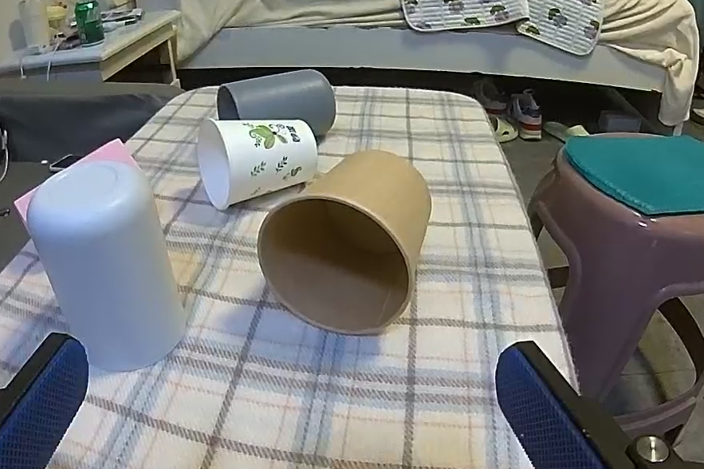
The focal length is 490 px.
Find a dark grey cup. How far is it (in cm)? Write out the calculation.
Location: (277, 103)
Edges: (222, 85), (336, 109)
Apparent size = sqrt((336 - 222)**2 + (109 - 85)**2) = 116 px
Actual size ~ 11.1 cm
Distance from the camera = focal length * actual size / apparent size = 490 * 11.1 / 116 = 46.9 cm
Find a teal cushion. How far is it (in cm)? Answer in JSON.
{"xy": [662, 205], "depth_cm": 43.0}
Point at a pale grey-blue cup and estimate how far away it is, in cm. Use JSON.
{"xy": [103, 262], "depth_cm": 22.2}
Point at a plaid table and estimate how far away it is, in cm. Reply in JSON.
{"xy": [294, 460], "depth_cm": 20.6}
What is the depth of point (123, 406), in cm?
23.3
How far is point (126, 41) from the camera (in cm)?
116.0
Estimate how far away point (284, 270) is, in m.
0.292
